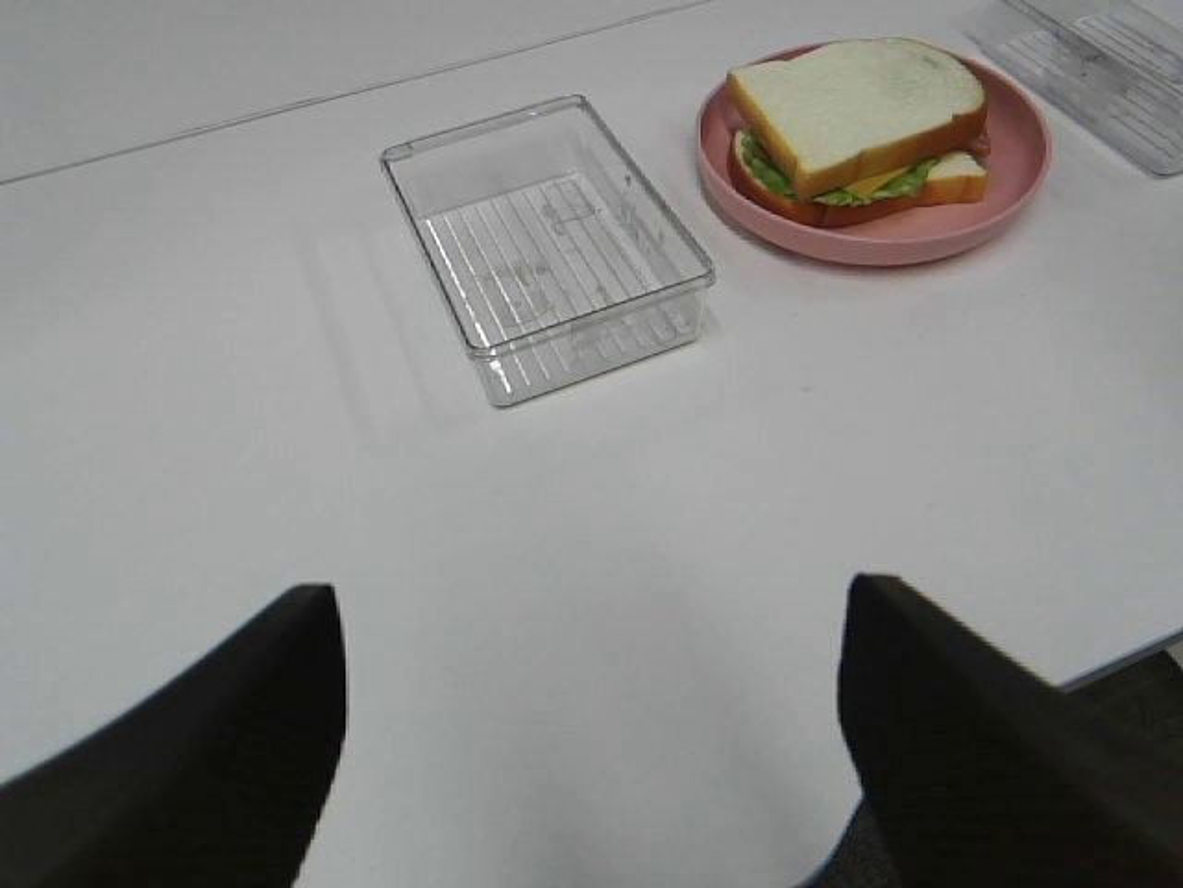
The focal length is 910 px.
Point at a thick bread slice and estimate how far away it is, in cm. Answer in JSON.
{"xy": [843, 111], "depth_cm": 53.1}
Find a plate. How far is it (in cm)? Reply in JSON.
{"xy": [930, 232], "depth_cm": 53.4}
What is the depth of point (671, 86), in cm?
66.2
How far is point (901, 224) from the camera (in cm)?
53.8
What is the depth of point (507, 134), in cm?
56.6
